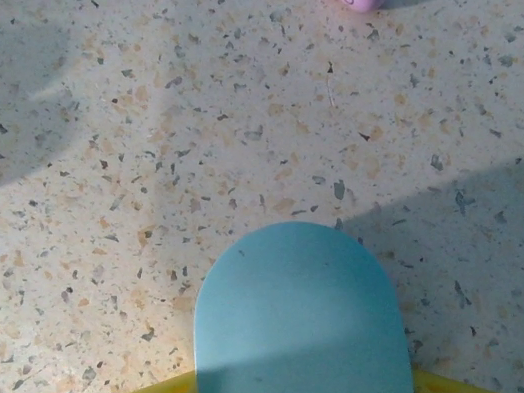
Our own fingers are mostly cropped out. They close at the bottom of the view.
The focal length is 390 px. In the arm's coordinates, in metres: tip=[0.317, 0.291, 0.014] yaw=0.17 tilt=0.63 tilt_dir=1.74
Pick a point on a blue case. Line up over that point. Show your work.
Blue case: at (300, 340)
Spot straight below the gripper: (306, 389)
Offset right in the image ≈ -0.001 m
Offset up in the image ≈ 0.012 m
Image right, in the arm's axes = (cos(yaw), sin(yaw)) = (cos(0.17), sin(0.17)) = (0.986, 0.169)
Image up, in the arm's axes = (-sin(yaw), cos(yaw)) = (-0.169, 0.986)
Move = offset right × image right + offset up × image up = -0.001 × (0.986, 0.169) + 0.012 × (-0.169, 0.986) = (-0.003, 0.012) m
New position = tip + move = (0.317, 0.291) + (-0.003, 0.012) = (0.314, 0.303) m
Distance to move = √((-0.003)² + 0.012²) = 0.012 m
Lined up already (within 0.02 m)? 0.012 < 0.02, so yes
